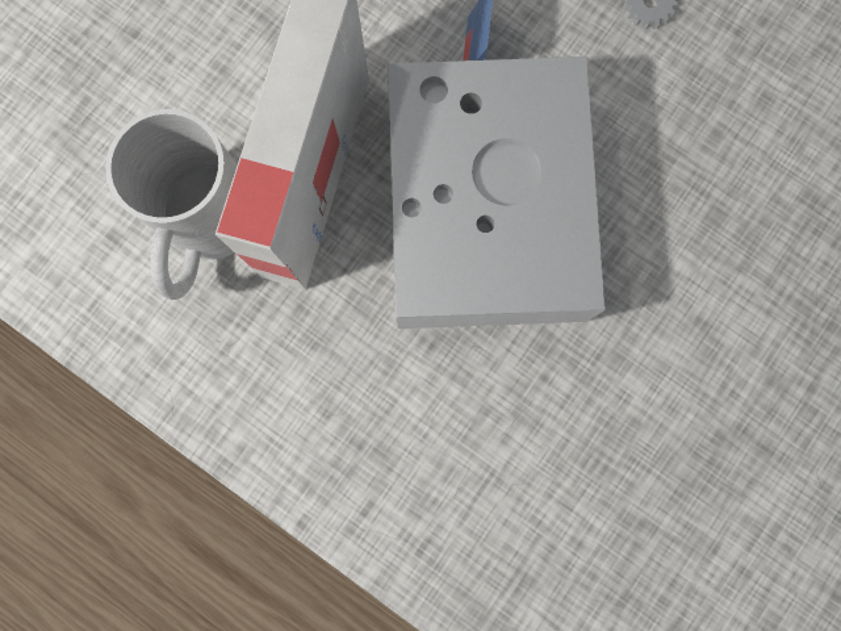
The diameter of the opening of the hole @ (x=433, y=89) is 1.8 centimetres.
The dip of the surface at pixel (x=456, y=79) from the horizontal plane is 0 deg.
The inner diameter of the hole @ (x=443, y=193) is 1.3 centimetres.
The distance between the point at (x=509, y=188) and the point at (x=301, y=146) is 14.2 centimetres.
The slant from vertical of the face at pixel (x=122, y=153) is 0 deg.
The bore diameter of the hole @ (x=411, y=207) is 1.2 centimetres.
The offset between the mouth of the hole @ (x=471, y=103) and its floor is 2.8 centimetres.
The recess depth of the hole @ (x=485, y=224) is 1.9 centimetres.
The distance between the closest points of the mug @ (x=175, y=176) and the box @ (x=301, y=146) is 1.4 centimetres.
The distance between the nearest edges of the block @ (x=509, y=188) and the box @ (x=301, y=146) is 1.8 centimetres.
